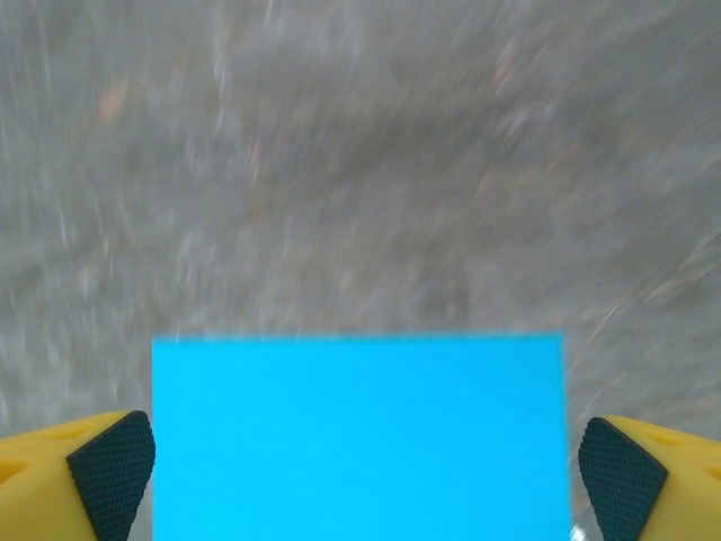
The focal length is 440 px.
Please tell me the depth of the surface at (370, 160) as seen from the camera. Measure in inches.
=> That's 8.0 inches.
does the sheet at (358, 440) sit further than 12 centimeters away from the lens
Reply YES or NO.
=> YES
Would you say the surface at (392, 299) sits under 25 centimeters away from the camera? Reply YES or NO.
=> YES
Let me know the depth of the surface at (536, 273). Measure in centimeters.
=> Estimated at 18.9 centimeters.
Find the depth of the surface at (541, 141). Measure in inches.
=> Maybe 7.6 inches.
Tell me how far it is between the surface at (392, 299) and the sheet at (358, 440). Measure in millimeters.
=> About 65 millimeters.
